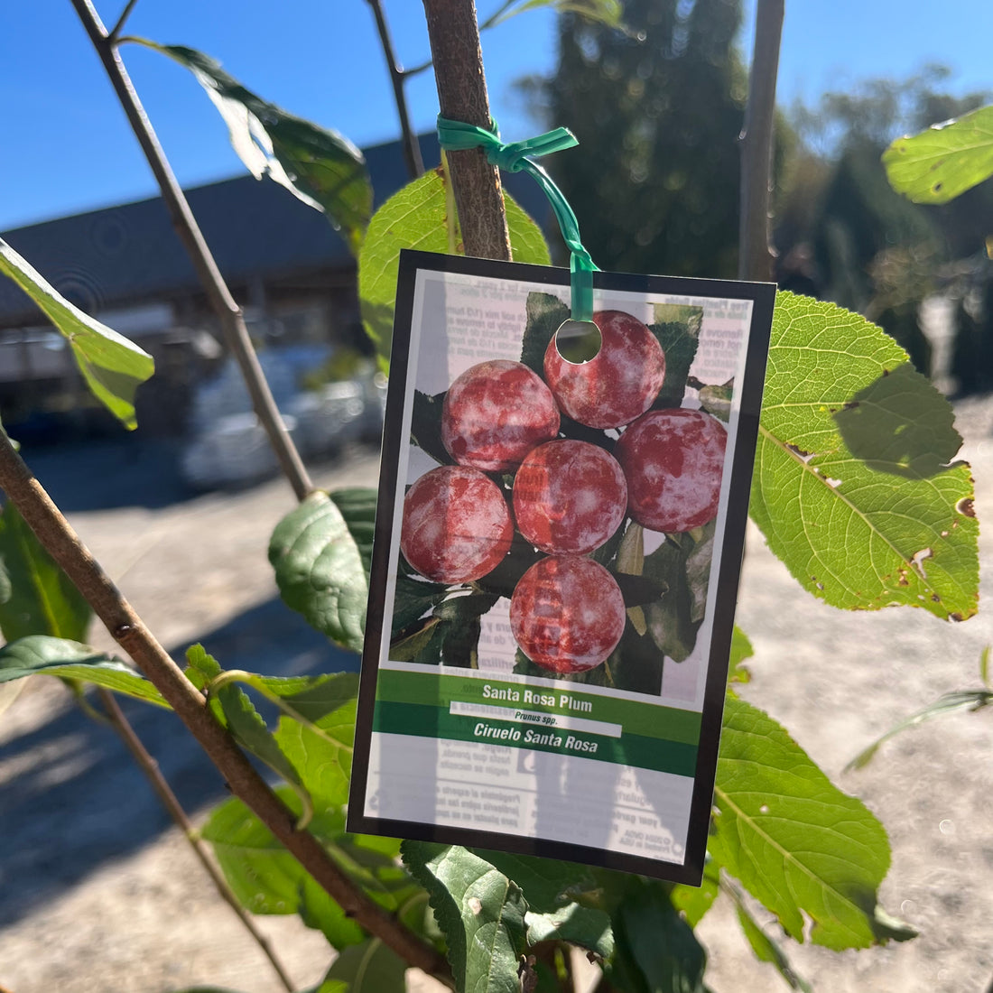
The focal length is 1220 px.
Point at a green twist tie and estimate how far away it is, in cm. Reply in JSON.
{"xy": [549, 189], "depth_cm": 31.7}
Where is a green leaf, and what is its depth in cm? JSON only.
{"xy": [861, 468], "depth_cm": 32.9}
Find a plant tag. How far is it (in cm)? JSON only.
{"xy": [556, 559], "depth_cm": 31.4}
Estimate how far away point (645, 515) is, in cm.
31.4
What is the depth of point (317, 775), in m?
0.38
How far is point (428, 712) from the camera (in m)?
0.32
